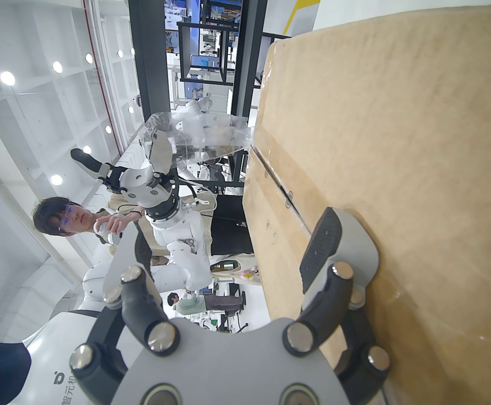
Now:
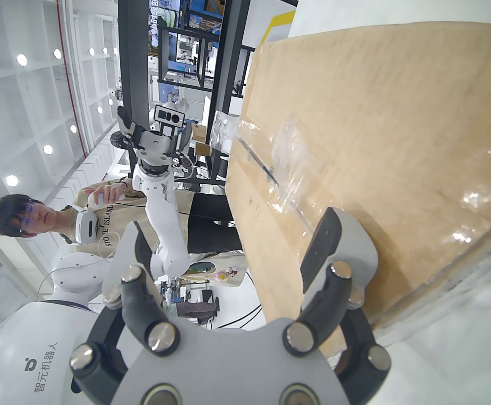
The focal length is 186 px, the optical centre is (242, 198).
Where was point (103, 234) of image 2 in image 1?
hidden
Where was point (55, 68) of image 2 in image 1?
[88, 73]
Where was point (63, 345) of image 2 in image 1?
hidden
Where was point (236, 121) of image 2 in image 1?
[253, 131]
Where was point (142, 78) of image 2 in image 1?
[161, 81]
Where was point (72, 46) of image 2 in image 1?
[102, 49]
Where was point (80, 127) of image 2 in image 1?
[114, 128]
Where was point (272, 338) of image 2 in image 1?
on the gripper
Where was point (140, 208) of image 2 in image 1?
hidden
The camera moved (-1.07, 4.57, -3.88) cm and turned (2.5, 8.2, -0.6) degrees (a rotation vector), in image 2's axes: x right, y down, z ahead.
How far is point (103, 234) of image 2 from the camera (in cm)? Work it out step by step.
Match in image 1: hidden, so can't triangulate
Depth by eye: about 80.3 cm
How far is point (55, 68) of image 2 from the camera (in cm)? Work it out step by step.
Match in image 1: (88, 73)
Lens distortion: too large to triangulate
Depth by eye: about 328.4 cm
